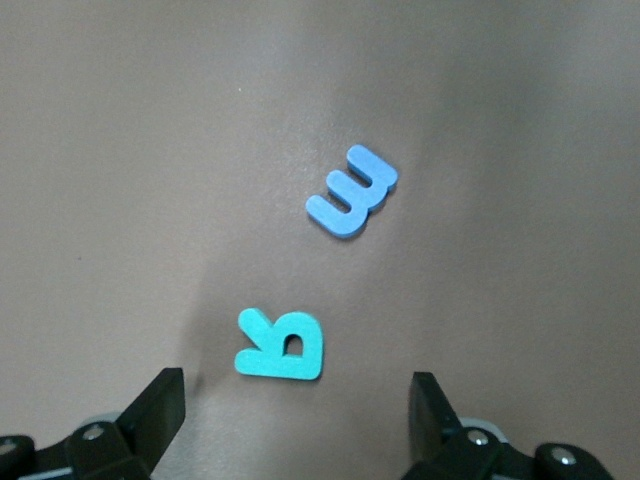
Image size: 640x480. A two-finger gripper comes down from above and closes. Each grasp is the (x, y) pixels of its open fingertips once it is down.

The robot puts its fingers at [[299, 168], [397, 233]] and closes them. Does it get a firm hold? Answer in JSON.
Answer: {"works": true}

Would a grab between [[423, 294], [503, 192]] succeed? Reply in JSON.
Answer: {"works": false, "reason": "misses"}

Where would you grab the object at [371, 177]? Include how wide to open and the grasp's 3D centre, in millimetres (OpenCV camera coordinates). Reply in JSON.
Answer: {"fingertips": [[309, 163], [396, 228]], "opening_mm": 46, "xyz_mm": [12, -21, 164]}

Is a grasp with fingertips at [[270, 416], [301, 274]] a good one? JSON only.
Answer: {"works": true}

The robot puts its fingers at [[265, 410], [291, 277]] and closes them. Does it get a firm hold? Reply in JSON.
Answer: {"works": true}

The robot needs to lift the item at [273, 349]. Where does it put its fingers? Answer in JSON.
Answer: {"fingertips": [[278, 403], [284, 281]]}

